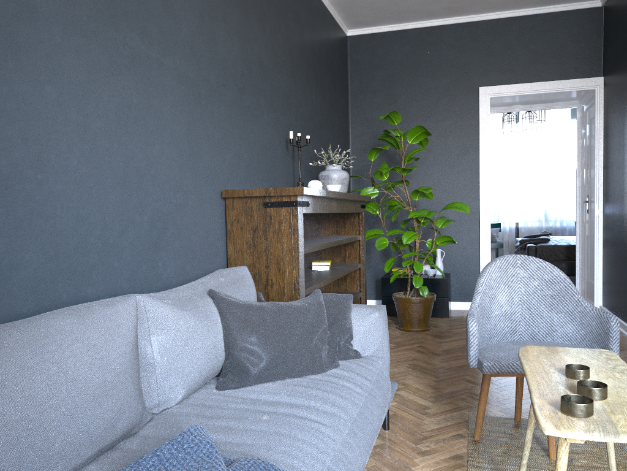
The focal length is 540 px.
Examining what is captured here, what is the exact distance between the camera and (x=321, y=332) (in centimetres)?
213

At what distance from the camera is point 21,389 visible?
114 cm

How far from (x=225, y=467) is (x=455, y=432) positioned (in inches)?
64.3

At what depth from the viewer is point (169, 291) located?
2.02 metres

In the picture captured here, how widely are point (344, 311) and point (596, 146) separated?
161 inches

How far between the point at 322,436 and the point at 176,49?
181cm

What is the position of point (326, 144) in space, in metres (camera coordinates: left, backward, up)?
(-0.12, -4.99, 0.92)

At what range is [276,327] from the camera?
1999mm

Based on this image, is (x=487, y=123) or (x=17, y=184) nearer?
(x=17, y=184)

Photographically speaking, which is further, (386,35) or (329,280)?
(386,35)

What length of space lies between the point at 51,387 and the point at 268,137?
8.52 ft

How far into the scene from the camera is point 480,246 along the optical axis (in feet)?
18.3

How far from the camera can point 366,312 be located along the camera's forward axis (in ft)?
8.11

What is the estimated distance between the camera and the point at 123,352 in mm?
1472

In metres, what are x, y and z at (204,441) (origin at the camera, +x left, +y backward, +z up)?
(0.25, -1.25, -0.45)

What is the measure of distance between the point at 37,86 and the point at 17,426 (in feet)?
3.47

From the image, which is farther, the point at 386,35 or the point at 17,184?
the point at 386,35

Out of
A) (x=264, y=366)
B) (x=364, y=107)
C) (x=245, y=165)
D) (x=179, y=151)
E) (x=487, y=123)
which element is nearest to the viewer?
(x=264, y=366)

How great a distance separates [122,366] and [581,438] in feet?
3.71

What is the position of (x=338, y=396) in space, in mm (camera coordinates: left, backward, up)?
(-86, -1877, -526)

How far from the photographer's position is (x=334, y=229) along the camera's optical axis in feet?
15.1

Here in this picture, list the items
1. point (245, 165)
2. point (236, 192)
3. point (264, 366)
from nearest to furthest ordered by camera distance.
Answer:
point (264, 366) → point (236, 192) → point (245, 165)

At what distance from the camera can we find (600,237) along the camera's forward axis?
5271 mm
